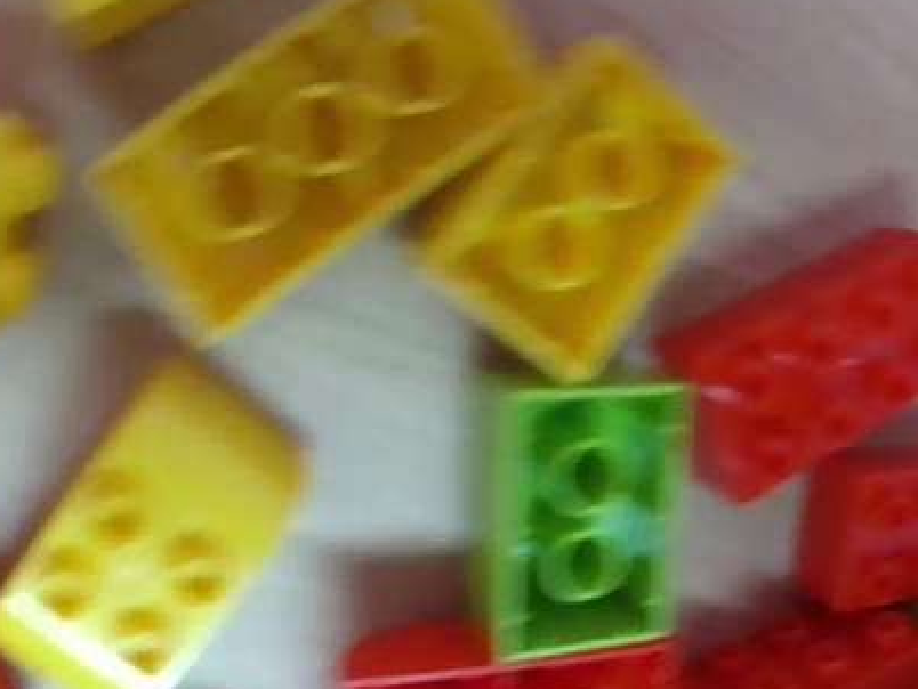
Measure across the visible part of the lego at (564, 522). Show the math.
Real span ≈ 3.3 cm
Edge pixels: (487, 522), (672, 522)
Apparent span = 672 - 487 = 185 px
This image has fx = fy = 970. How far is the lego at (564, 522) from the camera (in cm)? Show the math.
Distance from the camera = focal length * real span / apparent span = 970 * 3.3 / 185 = 17.3 cm
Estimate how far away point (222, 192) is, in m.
0.129
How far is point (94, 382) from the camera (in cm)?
14.4
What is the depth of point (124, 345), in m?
0.145
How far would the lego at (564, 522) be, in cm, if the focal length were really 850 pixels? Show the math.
Distance from the camera = focal length * real span / apparent span = 850 * 3.3 / 185 = 15.2 cm
